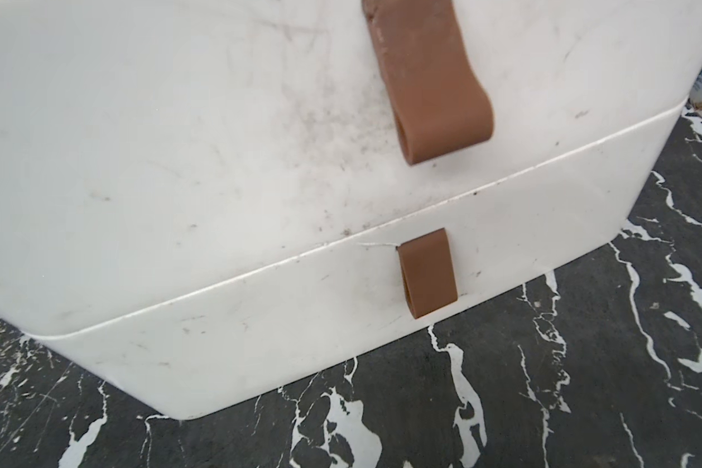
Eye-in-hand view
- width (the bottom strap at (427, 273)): 2.2 cm.
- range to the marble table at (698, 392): 16.2 cm.
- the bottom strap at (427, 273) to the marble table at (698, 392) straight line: 12.8 cm.
